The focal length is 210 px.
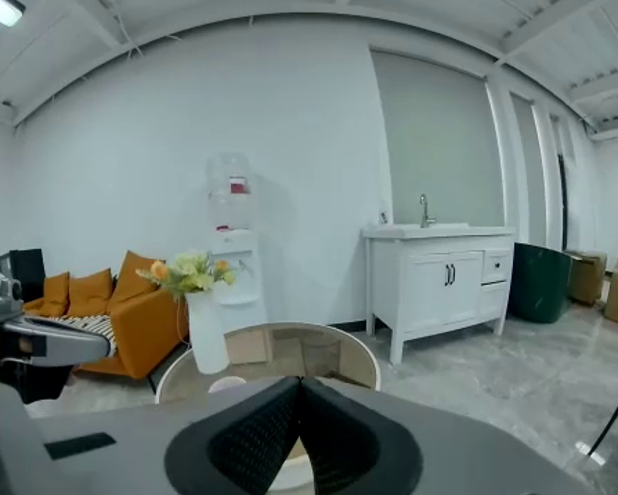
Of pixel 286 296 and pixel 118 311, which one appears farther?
pixel 286 296

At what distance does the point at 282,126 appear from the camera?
143.3 centimetres

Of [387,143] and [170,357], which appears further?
[387,143]

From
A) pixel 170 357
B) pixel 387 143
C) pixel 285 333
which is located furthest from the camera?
pixel 387 143

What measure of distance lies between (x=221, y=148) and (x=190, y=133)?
0.989ft

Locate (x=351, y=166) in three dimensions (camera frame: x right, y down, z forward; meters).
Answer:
(0.309, -0.589, 1.489)

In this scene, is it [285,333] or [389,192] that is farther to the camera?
[389,192]

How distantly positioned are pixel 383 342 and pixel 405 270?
634mm

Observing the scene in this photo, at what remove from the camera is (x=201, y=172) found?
140.4 cm

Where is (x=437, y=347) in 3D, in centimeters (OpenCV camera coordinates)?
(88.6, 65.8, 120.8)

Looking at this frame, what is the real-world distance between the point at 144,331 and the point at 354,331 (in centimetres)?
145.1

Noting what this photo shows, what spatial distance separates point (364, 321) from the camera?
156.6 centimetres

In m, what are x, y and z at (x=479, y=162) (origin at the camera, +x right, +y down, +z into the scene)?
(1.697, -0.895, 1.756)

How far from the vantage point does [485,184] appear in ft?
5.830

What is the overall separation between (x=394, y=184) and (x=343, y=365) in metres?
1.529

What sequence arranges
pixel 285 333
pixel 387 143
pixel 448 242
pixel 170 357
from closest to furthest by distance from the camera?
pixel 285 333, pixel 448 242, pixel 170 357, pixel 387 143

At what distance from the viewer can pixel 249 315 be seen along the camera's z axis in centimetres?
116.9

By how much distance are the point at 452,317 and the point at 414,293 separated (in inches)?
14.30

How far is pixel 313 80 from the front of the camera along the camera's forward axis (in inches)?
56.28

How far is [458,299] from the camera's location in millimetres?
1127

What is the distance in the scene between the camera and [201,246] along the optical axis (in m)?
1.434

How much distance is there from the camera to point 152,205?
1385 mm

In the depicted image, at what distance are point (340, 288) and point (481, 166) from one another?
6.263 ft
